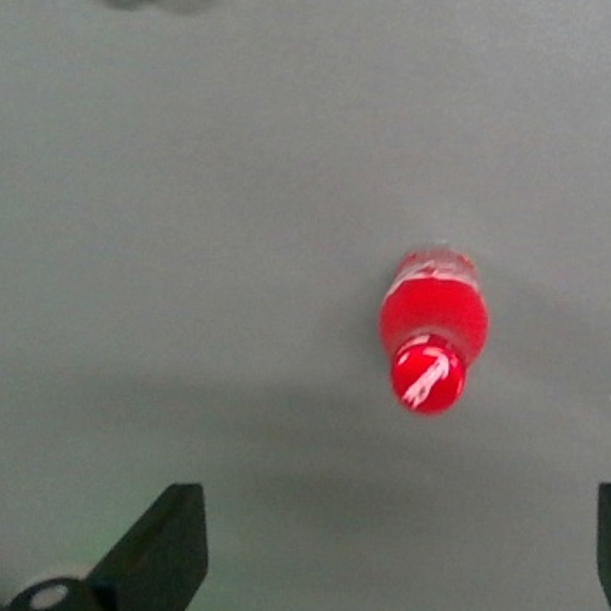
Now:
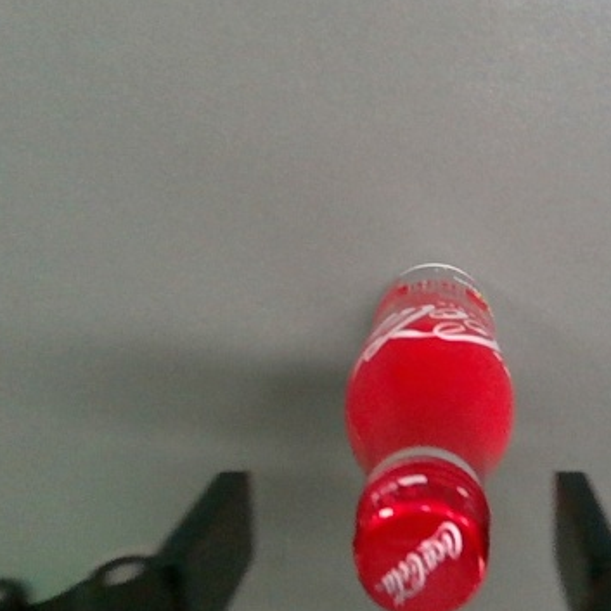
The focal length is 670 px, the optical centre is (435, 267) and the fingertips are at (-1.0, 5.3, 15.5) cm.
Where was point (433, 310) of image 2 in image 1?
[433, 263]
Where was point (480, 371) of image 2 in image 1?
[463, 296]
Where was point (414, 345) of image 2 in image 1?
[421, 281]
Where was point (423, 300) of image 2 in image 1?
[426, 259]
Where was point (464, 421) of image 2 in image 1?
[453, 322]
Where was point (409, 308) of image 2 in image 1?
[417, 264]
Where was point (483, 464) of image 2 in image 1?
[465, 343]
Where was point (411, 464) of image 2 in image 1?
[420, 334]
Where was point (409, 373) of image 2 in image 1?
[418, 297]
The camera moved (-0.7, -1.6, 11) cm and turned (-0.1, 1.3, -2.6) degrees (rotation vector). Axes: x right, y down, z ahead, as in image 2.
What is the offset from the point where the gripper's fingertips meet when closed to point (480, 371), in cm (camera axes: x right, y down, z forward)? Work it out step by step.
Same point in image 1: (463, 296)
Lens distortion: small
With the camera's turn undone = (463, 296) rotated by (0.1, -1.3, 2.6) degrees = (446, 296)
Parallax in y = 296 − 371 = -75 px
Pixels from centre = 296 − 267 = 29 px
Depth = (focal length × move down − pixels from centre × move ahead) / parallax = (670 × (-1.6) − 29 × 11) / (-75) = (-1072 − 319) / (-75) = -1391 / (-75) = 18.5 cm
Right of the camera = (x − centre x) × depth / focal length = (480 − 435) × 18.5 / 670 = 1.2 cm
Down from the camera = (y − centre y) × depth / focal length = (371 − 267) × 18.5 / 670 = 2.9 cm
From the fingertips = (right, down, depth) − fingertips = (1.2, 2.9, 18.5) − (-1.0, 5.3, 15.5) = (2.2, -2.4, 3.0) cm
Would the fingertips close on that exact spot? no
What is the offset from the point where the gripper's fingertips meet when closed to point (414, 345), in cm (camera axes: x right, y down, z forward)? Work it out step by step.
Same point in image 1: (421, 281)
Lens distortion: small
With the camera's turn undone = (421, 281) rotated by (0.1, -1.3, 2.6) degrees = (405, 279)
Parallax in y = 279 − 345 = -66 px
Pixels from centre = 279 − 267 = 12 px
Depth = (focal length × move down − pixels from centre × move ahead) / parallax = (670 × (-1.6) − 12 × 11) / (-66) = (-1072 − 132) / (-66) = -1204 / (-66) = 18.2 cm
Right of the camera = (x − centre x) × depth / focal length = (414 − 435) × 18.2 / 670 = -0.6 cm
Down from the camera = (y − centre y) × depth / focal length = (345 − 267) × 18.2 / 670 = 2.1 cm
From the fingertips = (right, down, depth) − fingertips = (-0.6, 2.1, 18.2) − (-1.0, 5.3, 15.5) = (0.4, -3.2, 2.7) cm
Would the fingertips close on that exact spot? no
